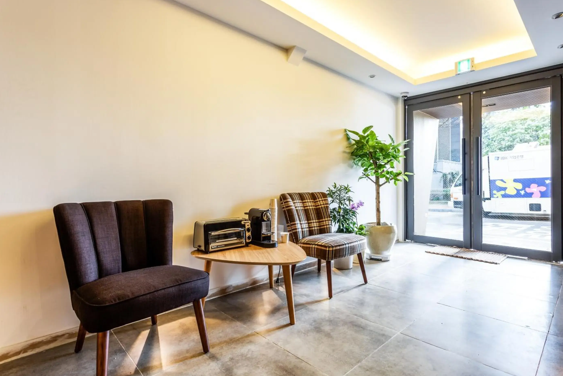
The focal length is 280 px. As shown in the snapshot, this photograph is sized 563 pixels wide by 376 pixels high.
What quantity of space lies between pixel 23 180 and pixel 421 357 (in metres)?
2.66

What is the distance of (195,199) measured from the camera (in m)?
2.55

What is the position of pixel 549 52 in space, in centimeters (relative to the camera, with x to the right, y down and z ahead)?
(312, -157, 324)

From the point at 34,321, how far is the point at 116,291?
0.88 m

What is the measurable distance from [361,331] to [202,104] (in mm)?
2266

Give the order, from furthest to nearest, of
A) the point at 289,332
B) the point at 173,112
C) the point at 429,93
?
the point at 429,93 > the point at 173,112 > the point at 289,332

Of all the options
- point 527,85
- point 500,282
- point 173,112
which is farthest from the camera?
point 527,85

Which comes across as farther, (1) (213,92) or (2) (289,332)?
(1) (213,92)

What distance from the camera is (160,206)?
210 cm

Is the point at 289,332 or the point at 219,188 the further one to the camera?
the point at 219,188

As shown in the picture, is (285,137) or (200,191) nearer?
(200,191)

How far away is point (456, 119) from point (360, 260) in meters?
3.16

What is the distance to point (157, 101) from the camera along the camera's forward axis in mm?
2346

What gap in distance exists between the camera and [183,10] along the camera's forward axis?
250 centimetres

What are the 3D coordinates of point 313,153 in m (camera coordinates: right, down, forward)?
(0.40, -0.43, 3.57)

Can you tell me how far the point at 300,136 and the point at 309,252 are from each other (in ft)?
4.71

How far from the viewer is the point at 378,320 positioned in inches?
84.4

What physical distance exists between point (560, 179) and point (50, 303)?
5.46 meters

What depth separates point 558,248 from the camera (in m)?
3.61

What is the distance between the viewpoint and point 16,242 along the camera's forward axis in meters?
1.78

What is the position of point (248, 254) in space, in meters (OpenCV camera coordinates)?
(-0.25, 0.51, 2.20)

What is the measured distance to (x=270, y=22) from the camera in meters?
2.73

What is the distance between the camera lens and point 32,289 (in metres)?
1.83
